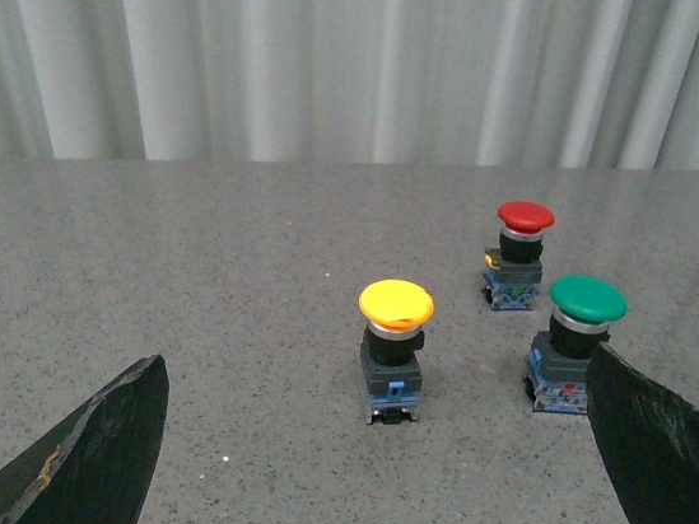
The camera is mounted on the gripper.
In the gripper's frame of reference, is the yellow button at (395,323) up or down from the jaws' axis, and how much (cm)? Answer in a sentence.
The up/down move of the end effector in its own frame that lines it up with the yellow button at (395,323) is 8.3 centimeters down.
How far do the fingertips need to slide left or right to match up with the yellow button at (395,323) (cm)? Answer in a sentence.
The lateral shift required before the jaws line up with the yellow button at (395,323) is 2.8 centimeters to the right.
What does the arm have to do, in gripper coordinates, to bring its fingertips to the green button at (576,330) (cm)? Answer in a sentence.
The fingertips will meet the green button at (576,330) after a gripper-frame move of 12.5 centimeters to the right, 9.5 centimeters down and 13.4 centimeters forward.
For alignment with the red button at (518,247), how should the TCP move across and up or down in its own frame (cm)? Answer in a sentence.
Aligning the claw with the red button at (518,247) in the gripper's frame takes 13.2 centimeters to the right and 10.3 centimeters down.
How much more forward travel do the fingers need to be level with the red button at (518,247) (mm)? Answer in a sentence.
Along the tool axis, the red button at (518,247) sits beyond the tool tip by 240 millimeters.
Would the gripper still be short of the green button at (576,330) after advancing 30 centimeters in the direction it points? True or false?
False
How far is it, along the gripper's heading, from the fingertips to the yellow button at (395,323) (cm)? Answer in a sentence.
The axial distance from the jaws to the yellow button at (395,323) is 12.5 centimeters.
